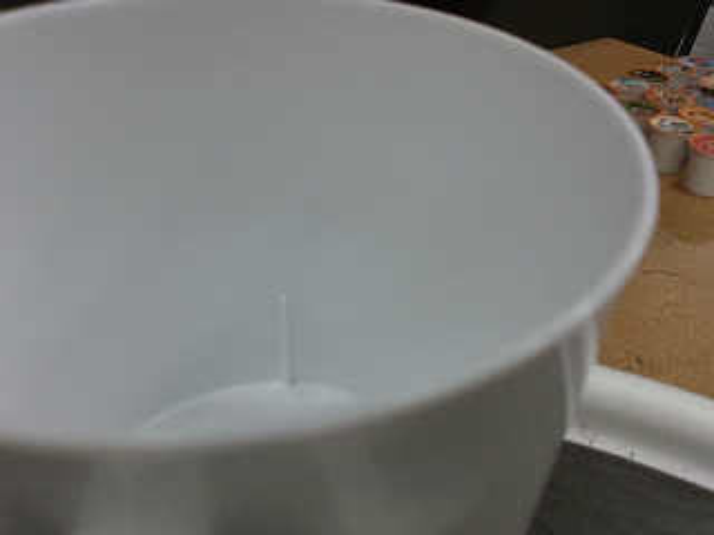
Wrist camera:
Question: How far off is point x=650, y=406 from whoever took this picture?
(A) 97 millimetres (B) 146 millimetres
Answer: (B)

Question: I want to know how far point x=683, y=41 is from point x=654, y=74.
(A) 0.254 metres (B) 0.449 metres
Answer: (B)

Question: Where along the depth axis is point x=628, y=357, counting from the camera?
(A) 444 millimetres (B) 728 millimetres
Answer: (A)

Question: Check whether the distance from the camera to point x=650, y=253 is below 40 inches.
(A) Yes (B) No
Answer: (A)

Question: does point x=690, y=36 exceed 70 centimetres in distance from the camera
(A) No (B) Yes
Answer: (B)

